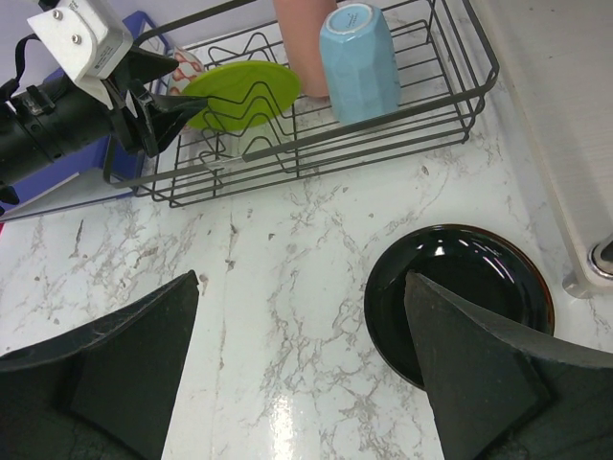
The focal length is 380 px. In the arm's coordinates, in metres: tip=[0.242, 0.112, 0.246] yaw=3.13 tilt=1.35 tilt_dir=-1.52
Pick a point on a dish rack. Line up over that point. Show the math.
Dish rack: pixel (445, 57)
Where the gripper would land: (375, 364)
Error right in the picture ≈ 0.127 m
Error up in the picture ≈ 0.362 m
Picture right, in the arm's axes = (cos(yaw), sin(yaw)) = (cos(3.13), sin(3.13)) = (-1.000, 0.012)
Picture up, in the arm's axes = (-sin(yaw), cos(yaw)) = (-0.012, -1.000)
Move = error right × picture right + error up × picture up = 0.127 × (-1.000, 0.012) + 0.362 × (-0.012, -1.000) = (-0.131, -0.360) m
New position = tip + move = (0.242, 0.112) + (-0.131, -0.360) = (0.111, -0.248) m
Length of the move = √((-0.131)² + (-0.360)²) = 0.383 m
Already lined up (within 0.02 m)? 0.383 ≥ 0.02, so no
